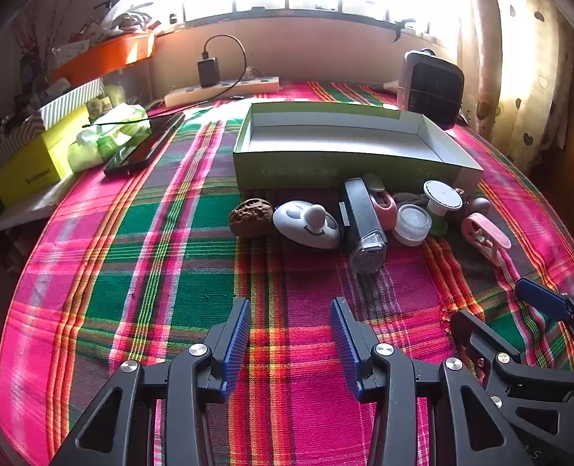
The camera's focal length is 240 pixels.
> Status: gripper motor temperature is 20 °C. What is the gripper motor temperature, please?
20 °C
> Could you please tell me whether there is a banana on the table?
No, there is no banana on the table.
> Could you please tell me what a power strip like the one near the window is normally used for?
It is normally used to supply electricity to several plugged-in devices from one outlet.
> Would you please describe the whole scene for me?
A table covered with a bright plaid cloth stands near a window, with a shallow open box and a row of small objects in front of it. Black gripper fingers reach in from the bottom of the view. A power strip with a black plug, a dark device and some clutter are visible toward the back and left.
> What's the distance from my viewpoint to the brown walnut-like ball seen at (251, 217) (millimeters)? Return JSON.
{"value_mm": 144}
